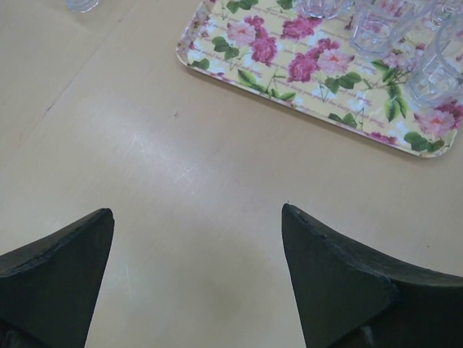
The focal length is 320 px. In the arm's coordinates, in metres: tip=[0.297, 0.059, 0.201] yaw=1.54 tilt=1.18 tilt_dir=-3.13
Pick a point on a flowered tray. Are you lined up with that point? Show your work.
Flowered tray: at (249, 38)
Going straight down, the gripper lands at: (225, 246)
Gap right in the picture: about 0.034 m
Gap up in the picture: about 0.228 m
Picture right, in the arm's axes = (cos(yaw), sin(yaw)) = (cos(1.54), sin(1.54)) = (0.031, 1.000)
Picture up, in the arm's axes = (-sin(yaw), cos(yaw)) = (-1.000, 0.031)
Move = gap right * picture right + gap up * picture up = 0.034 * (0.031, 1.000) + 0.228 * (-1.000, 0.031) = (-0.227, 0.041) m
Goal = tip + move = (0.297, 0.059) + (-0.227, 0.041) = (0.070, 0.100) m
Distance to move = sqrt((-0.227)^2 + 0.041^2) = 0.231 m
Lined up (within 0.02 m)? 0.231 >= 0.02, so no
